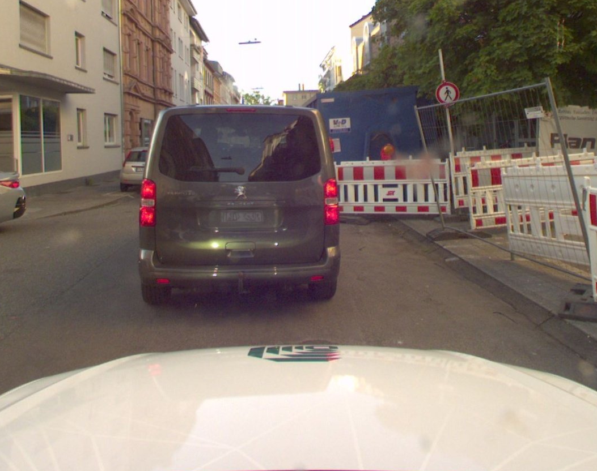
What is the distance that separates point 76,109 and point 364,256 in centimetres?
1569

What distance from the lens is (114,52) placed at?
23896mm

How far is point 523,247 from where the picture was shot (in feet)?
21.3

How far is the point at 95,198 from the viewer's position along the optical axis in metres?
15.7

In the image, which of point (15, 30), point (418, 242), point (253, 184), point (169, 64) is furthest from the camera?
point (169, 64)

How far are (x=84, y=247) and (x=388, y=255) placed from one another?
435 centimetres

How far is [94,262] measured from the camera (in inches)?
280

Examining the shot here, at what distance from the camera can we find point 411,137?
38.7 feet

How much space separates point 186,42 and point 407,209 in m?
40.1

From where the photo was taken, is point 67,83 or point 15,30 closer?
point 15,30

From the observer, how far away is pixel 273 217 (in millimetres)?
4894

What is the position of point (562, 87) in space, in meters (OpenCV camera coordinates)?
(4.46, -2.48, 9.12)

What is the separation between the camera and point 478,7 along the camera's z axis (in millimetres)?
9575

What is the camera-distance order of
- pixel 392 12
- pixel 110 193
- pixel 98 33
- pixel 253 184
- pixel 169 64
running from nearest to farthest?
1. pixel 253 184
2. pixel 392 12
3. pixel 110 193
4. pixel 98 33
5. pixel 169 64

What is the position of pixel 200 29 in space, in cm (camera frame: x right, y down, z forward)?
(-958, -1960, 5053)

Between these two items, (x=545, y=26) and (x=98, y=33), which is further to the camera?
(x=98, y=33)

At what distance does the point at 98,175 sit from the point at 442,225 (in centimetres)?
1707

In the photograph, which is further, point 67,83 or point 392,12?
point 67,83

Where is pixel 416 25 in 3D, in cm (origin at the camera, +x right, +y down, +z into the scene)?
(234, -412, 1045)

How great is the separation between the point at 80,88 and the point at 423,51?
11711mm

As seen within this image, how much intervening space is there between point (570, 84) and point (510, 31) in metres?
2.14

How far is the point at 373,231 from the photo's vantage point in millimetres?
9602

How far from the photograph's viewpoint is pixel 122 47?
24.9m
